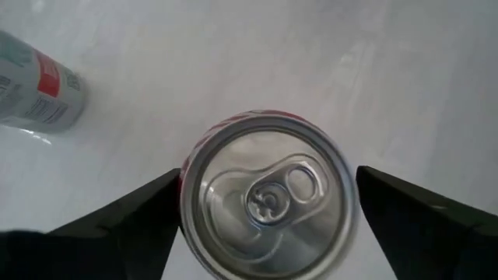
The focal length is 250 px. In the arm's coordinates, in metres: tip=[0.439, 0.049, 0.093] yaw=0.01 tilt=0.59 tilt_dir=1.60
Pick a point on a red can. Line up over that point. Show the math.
Red can: pixel (264, 195)
Where the gripper would land: (271, 183)
Error right in the image ≈ -0.004 m
Error up in the image ≈ -0.006 m
Image right, in the arm's axes = (cos(yaw), sin(yaw)) = (cos(0.01), sin(0.01)) = (1.000, 0.010)
Image up, in the arm's axes = (-sin(yaw), cos(yaw)) = (-0.010, 1.000)
Move = error right × image right + error up × image up = -0.004 × (1.000, 0.010) + (-0.006) × (-0.010, 1.000) = (-0.004, -0.006) m
New position = tip + move = (0.439, 0.049) + (-0.004, -0.006) = (0.435, 0.043) m
Length of the move = √((-0.004)² + (-0.006)²) = 0.007 m
Lined up before moving (within 0.02 m)? 0.007 < 0.02, so yes
